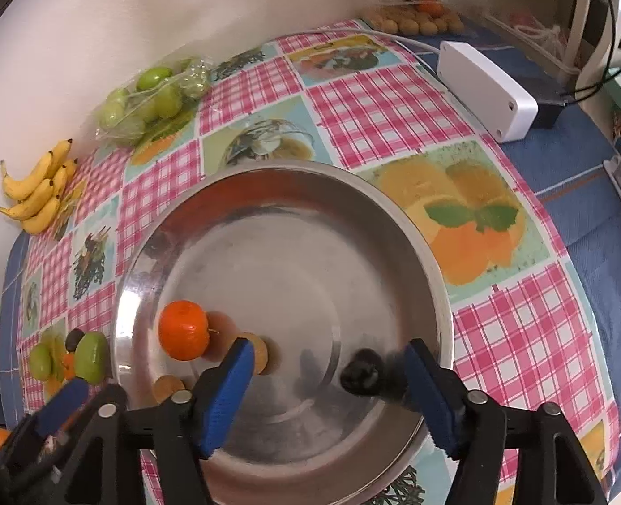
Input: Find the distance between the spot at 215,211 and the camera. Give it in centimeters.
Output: Roughly 20.1 cm.
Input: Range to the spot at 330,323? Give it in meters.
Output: That's 0.163 m.
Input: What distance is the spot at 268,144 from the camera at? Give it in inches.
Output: Its depth is about 9.2 in.
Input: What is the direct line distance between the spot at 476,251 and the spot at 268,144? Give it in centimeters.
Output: Best guess: 19.1 cm.
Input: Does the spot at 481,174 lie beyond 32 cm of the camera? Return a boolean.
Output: False
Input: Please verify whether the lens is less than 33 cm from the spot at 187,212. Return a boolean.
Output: True
